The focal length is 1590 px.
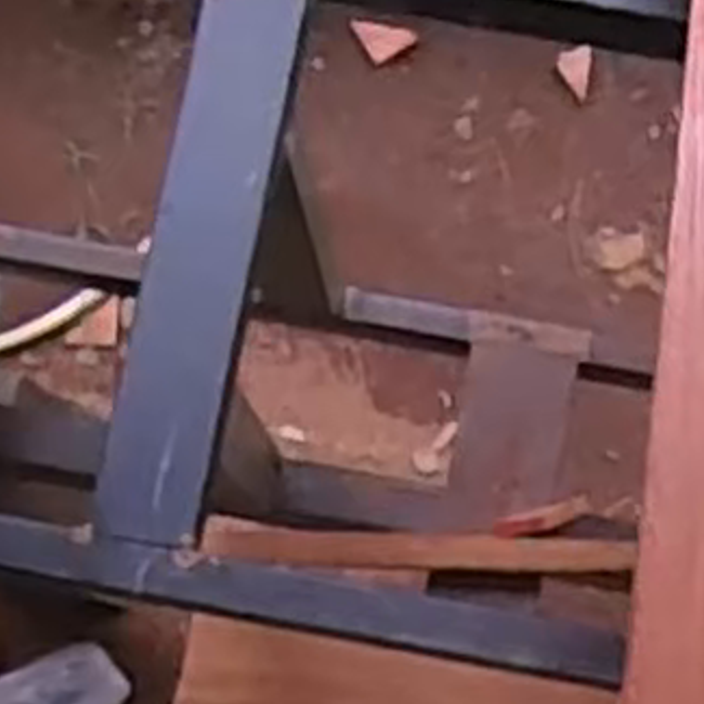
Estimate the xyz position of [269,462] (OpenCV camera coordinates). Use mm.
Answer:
(-66, 90, 1292)

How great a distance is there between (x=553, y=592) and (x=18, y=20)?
112.9 centimetres

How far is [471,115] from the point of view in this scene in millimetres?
1997

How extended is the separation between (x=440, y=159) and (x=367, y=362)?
270mm

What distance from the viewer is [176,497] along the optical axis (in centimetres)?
84.4

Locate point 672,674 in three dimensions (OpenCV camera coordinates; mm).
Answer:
(139, 140, 681)

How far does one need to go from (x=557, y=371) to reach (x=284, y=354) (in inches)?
30.26

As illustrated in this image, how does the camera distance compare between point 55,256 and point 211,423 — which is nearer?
point 211,423

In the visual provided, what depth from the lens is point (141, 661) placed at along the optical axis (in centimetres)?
190.3

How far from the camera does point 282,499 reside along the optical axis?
130.0cm

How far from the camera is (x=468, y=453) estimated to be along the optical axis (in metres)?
1.27

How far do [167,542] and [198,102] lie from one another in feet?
0.78

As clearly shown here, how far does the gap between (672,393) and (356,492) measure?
2.128ft

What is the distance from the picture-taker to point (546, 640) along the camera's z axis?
0.82 m

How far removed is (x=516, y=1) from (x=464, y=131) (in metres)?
1.10

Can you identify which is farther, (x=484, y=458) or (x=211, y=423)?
(x=484, y=458)

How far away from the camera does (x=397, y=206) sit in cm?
201.5

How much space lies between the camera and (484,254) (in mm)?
1969

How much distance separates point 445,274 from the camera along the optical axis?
1.98 m

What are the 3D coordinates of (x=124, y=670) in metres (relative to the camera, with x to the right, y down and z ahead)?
(-0.271, 0.380, 1.899)
